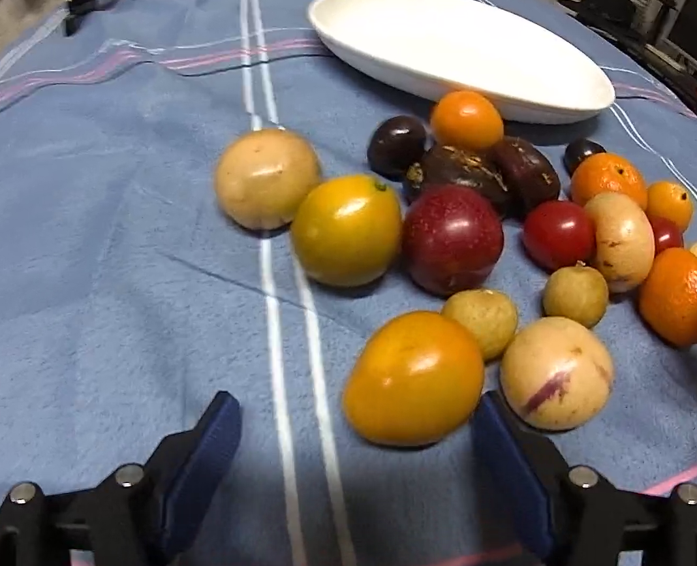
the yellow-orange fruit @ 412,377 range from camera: 9.9 cm
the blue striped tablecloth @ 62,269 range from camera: 14.0 cm
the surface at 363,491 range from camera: 10.2 cm
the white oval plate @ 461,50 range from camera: 29.9 cm
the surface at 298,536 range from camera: 9.1 cm
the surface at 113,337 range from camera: 12.6 cm
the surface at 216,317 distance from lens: 13.6 cm
